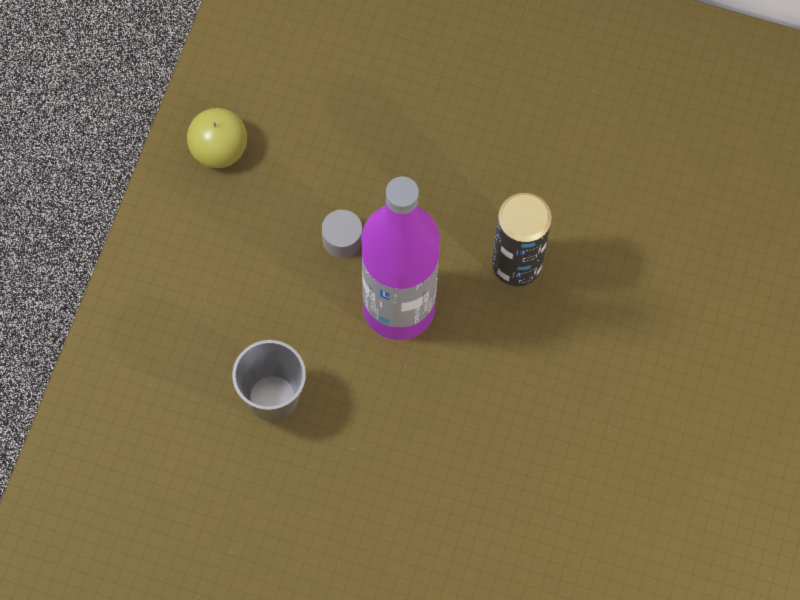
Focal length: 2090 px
Where along the depth axis is the can seen at (521, 239), counting from the camera? I need it in meters. 2.08 m
Is the can seen at (521, 239) small enough across to fit a 0.027 m opening? no
The cup seen at (269, 379) to the cylinder seen at (342, 233), how far? I need it in meters. 0.17 m
